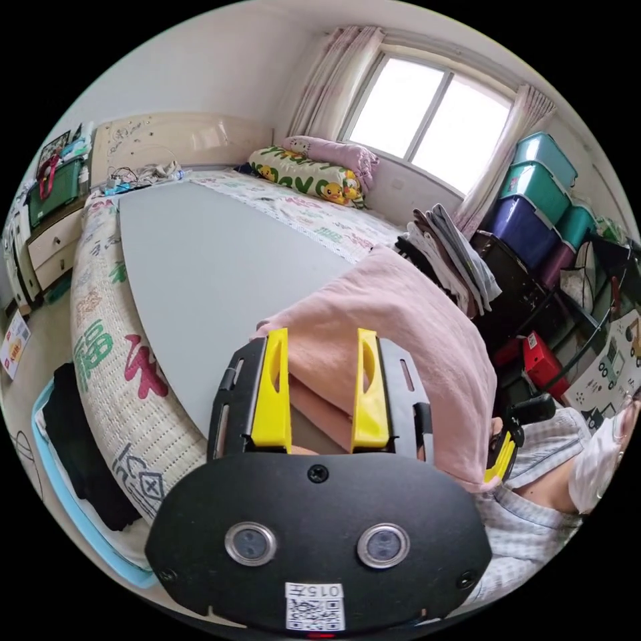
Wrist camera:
> For my depth test, please say which of the surface at (326, 260) and the surface at (278, 276) is the farther object.
the surface at (326, 260)
> what's the real distance the surface at (223, 222) to the surface at (398, 179)
Give it in centimetres. Round it.
about 191 centimeters
> How far does the camera sit from the surface at (467, 192) (centimetres)? Round it.
about 130 centimeters
> How much greater is the camera distance to the surface at (398, 179) than to the surface at (183, 410) (centimetres)? Round it.
about 132 centimeters
> am i right that the surface at (330, 175) is further from camera than the surface at (223, 222)
(Y/N)
Y
